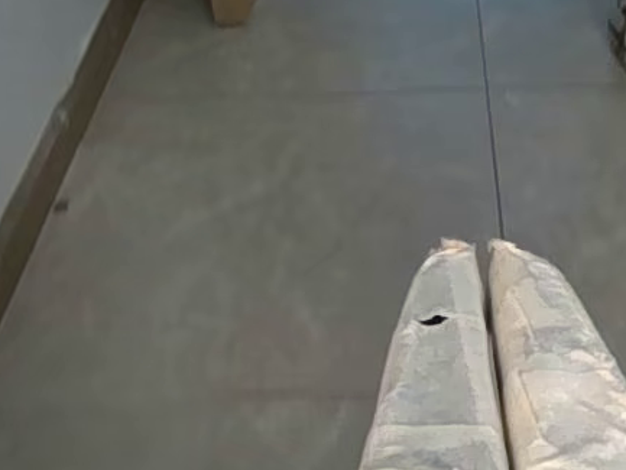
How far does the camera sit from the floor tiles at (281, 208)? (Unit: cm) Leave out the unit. 126.8
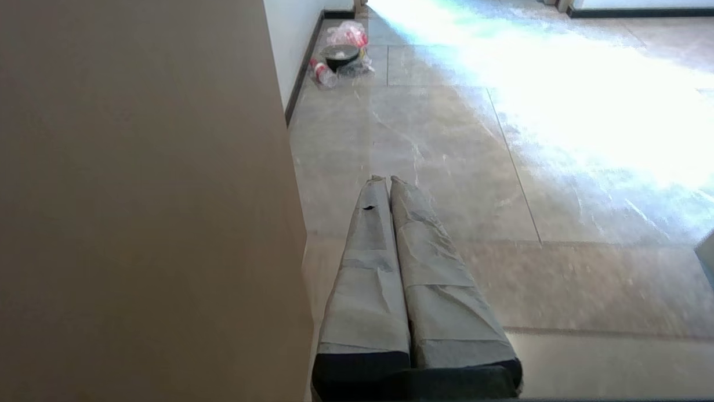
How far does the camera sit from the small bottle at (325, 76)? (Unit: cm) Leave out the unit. 159.7
